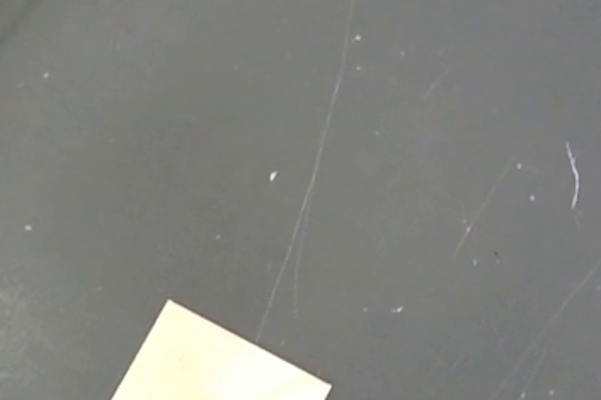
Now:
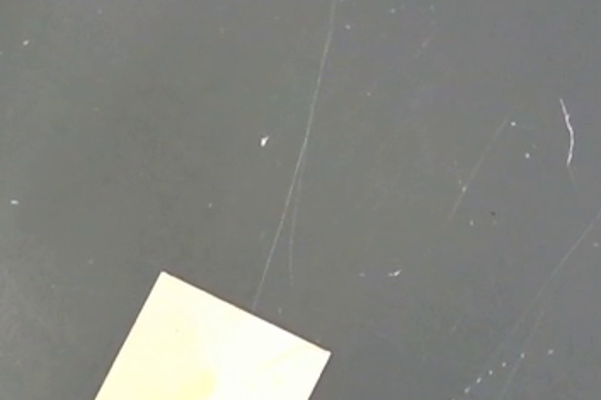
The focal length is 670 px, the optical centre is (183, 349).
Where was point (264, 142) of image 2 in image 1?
[273, 177]
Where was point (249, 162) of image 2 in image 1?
[257, 196]
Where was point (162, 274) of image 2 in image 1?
[169, 303]
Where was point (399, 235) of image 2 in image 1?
[403, 272]
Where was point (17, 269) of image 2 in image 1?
[28, 293]
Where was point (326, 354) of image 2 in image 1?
[326, 387]
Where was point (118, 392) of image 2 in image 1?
out of view
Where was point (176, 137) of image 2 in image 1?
[187, 169]
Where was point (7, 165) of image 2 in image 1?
[23, 192]
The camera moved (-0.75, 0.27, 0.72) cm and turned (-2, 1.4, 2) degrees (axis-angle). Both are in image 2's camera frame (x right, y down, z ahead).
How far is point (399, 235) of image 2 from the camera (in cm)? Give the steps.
In image 1: (403, 272)
Lens distortion: small
Without the rotation = (403, 272) rotated by (2, -1.4, -2) degrees = (383, 242)
Parallax in x = 383 - 399 = -16 px
Pixels from centre = 383 - 183 = 200 px
Depth = (focal length * move right - pixels from centre * move ahead) / parallax = (670 * (-0.75) - 200 * 0.72) / (-16) = (-502.5 - 144) / (-16) = -646.5 / (-16) = 40.4 cm
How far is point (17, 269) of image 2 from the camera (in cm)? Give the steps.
In image 1: (28, 293)
Lens distortion: small
Without the rotation = (28, 293) rotated by (2, -1.4, -2) degrees = (8, 275)
Parallax in x = 8 - 17 = -9 px, too small to triangulate
Depth by eye ~ 41.5 cm
